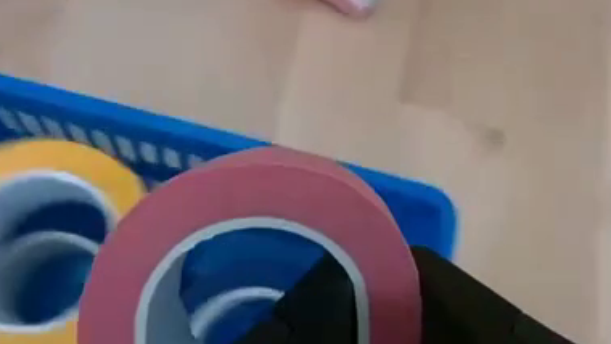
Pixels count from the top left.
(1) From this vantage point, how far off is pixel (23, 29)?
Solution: 0.207 meters
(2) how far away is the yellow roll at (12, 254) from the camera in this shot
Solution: 0.153 meters
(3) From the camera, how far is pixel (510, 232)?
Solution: 0.208 meters
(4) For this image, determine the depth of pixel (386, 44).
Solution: 0.226 meters
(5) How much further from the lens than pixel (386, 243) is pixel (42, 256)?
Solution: 0.077 meters
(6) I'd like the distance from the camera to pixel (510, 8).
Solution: 0.240 meters
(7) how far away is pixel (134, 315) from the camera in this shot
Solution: 0.092 meters
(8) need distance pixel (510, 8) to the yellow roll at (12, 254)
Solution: 0.225 meters
